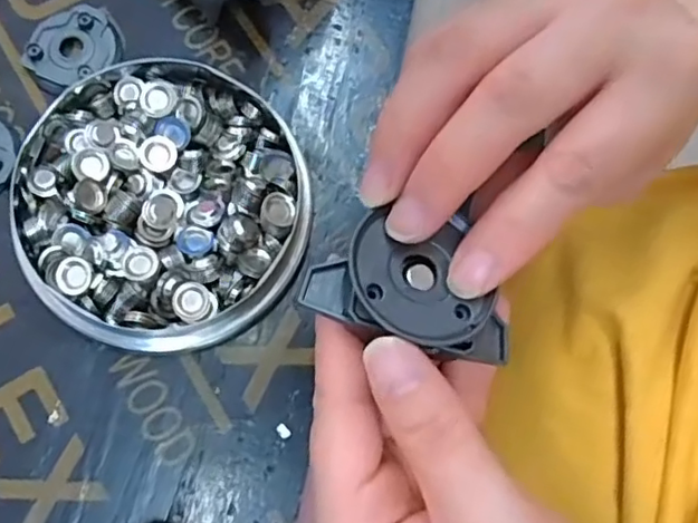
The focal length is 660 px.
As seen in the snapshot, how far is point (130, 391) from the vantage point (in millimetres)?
253

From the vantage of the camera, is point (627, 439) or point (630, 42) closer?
point (630, 42)

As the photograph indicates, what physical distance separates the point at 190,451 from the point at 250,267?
75 millimetres

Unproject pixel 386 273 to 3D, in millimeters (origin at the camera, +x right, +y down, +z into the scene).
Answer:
(10, 3, 185)

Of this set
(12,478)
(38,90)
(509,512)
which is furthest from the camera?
(38,90)

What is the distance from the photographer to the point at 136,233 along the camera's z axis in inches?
10.03

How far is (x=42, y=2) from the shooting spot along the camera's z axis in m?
0.288

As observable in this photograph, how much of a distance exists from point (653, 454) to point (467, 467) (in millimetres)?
175

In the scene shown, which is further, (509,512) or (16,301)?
(16,301)

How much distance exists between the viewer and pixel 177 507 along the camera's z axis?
0.802ft

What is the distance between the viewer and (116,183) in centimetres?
26.0

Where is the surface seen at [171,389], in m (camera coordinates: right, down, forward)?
(-0.070, 0.051, 0.255)

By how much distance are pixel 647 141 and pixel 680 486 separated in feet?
0.596

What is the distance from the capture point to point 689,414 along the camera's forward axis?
30.2 cm

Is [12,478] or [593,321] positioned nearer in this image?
[12,478]

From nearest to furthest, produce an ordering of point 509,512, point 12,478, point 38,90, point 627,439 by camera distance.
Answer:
point 509,512 < point 12,478 < point 38,90 < point 627,439

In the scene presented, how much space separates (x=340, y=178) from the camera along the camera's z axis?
28.5 centimetres

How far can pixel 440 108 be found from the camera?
0.578 ft

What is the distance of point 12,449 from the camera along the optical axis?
242 millimetres

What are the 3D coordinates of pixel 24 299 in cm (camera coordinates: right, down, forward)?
(-13.2, 1.6, 25.5)

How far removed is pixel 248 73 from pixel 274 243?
0.086 meters

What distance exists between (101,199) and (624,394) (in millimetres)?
242

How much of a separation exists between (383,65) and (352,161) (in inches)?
1.88
